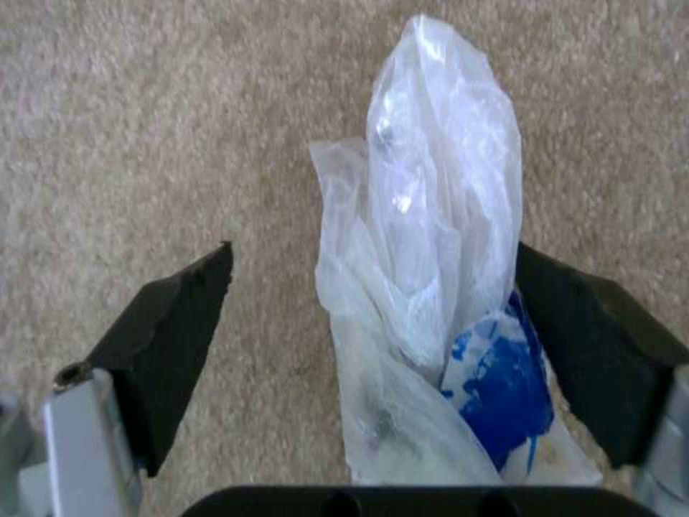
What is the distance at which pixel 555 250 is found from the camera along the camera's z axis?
0.157m

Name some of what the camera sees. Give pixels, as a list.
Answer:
- blue-white cup (502, 373)
- bag (430, 215)
